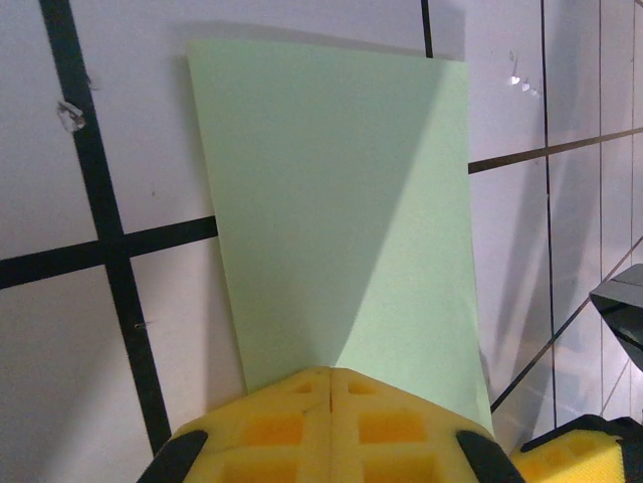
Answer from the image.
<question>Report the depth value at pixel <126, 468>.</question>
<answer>6.8 centimeters.</answer>
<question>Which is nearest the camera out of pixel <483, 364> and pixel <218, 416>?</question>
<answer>Pixel <218, 416> sits closer.</answer>
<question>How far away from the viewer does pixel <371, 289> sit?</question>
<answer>Its depth is about 10.9 centimeters.</answer>
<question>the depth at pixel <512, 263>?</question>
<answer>The depth is 17.2 centimeters.</answer>
